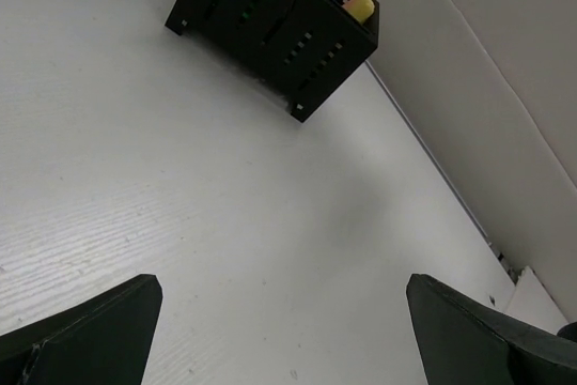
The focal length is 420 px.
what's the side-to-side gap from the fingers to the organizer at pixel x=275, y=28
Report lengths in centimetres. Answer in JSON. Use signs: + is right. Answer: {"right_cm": -1.7}
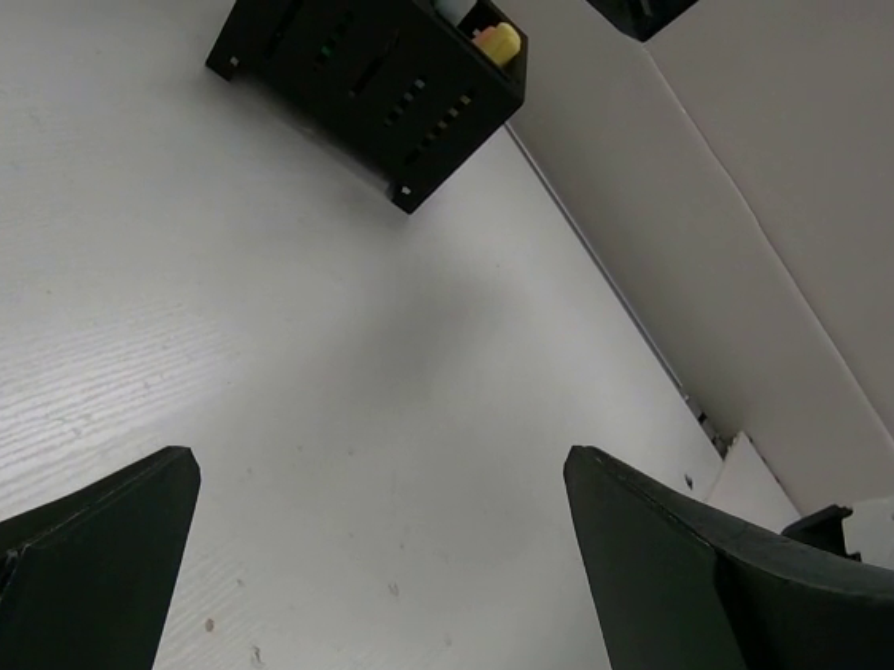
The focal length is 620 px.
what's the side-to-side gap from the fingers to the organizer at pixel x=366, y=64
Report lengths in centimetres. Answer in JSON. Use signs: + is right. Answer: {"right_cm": -1.8}
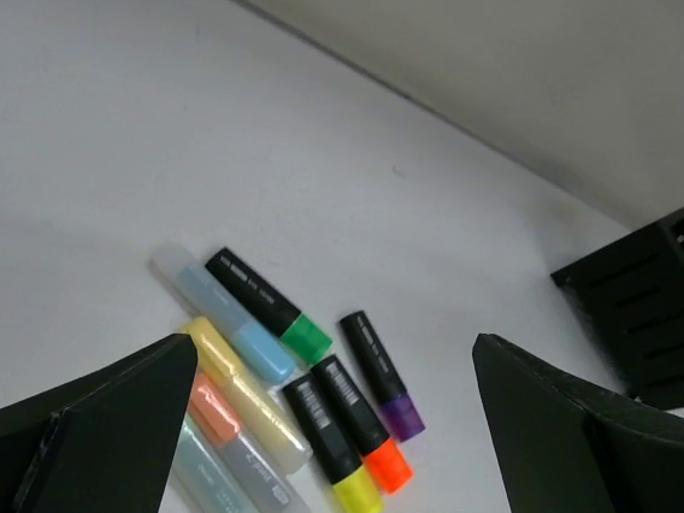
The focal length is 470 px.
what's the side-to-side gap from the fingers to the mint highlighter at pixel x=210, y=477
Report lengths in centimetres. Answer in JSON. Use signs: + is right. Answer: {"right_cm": -7.6}
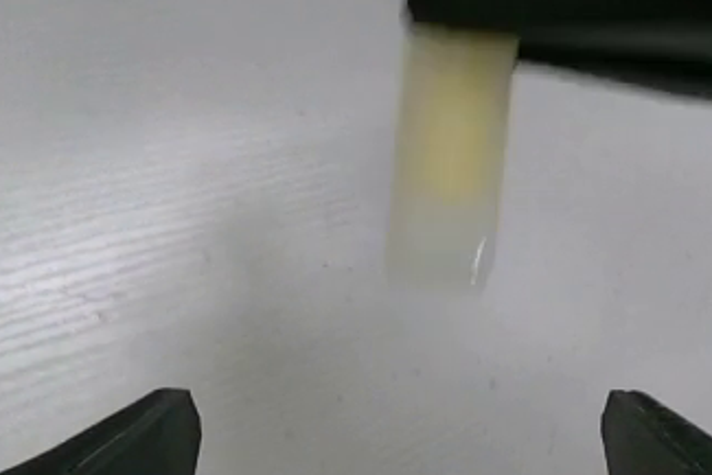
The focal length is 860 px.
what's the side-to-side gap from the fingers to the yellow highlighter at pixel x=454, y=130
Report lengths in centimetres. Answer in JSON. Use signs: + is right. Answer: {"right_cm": 1.1}
